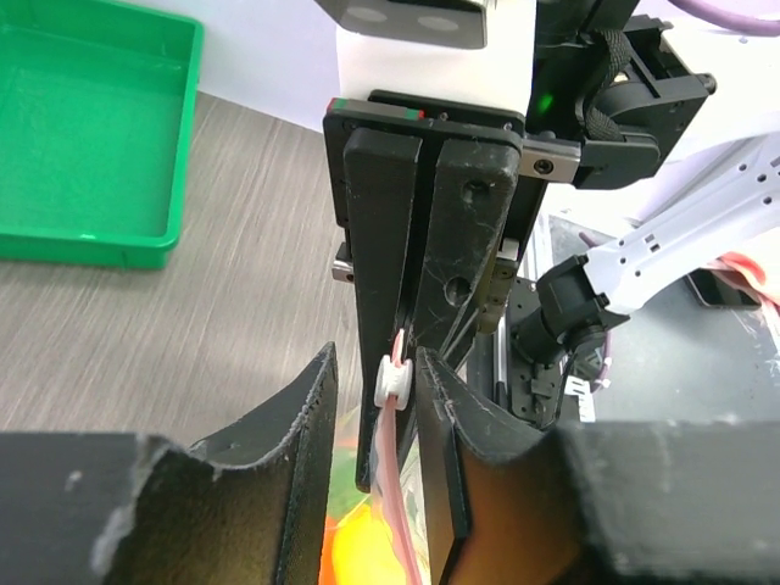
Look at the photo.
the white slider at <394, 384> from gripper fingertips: 1.3 centimeters
